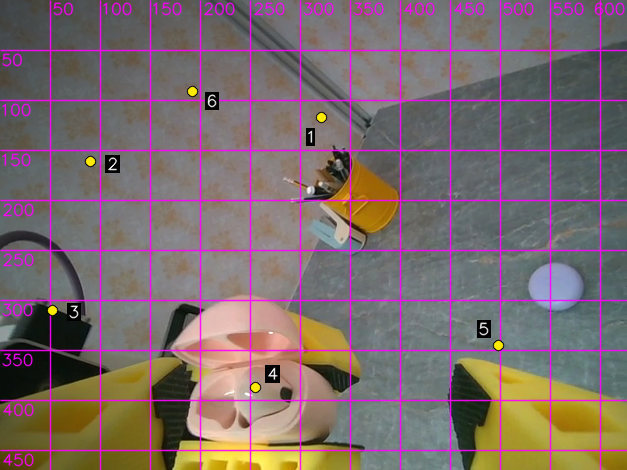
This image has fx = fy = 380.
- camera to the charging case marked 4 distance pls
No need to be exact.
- 0.11m
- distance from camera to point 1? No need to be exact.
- 0.87m
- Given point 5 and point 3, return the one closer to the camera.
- point 3
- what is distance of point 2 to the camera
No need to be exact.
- 0.63m
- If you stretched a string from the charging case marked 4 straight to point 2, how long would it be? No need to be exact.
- 0.65m
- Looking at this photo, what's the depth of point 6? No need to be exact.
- 0.71m
